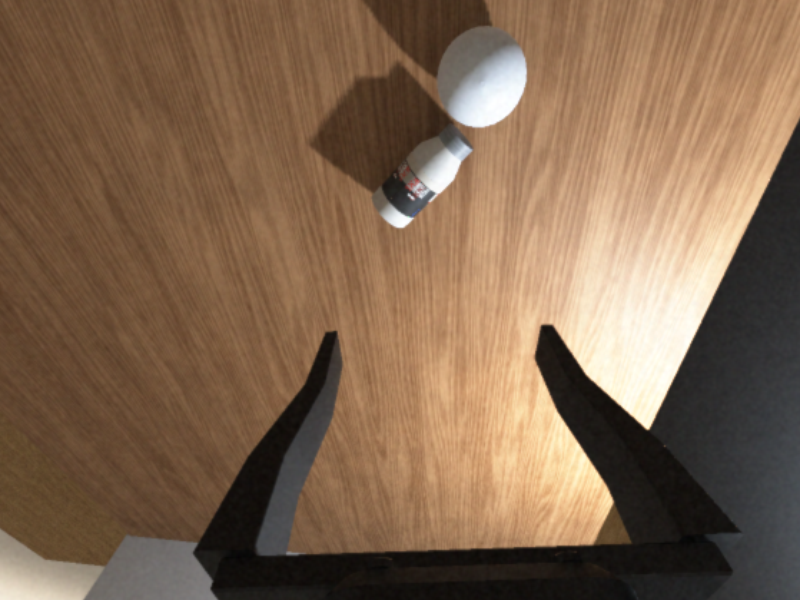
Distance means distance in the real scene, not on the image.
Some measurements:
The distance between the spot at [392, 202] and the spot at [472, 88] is 0.12 metres.
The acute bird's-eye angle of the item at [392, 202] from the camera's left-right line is 48 deg.
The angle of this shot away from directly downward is 37 deg.
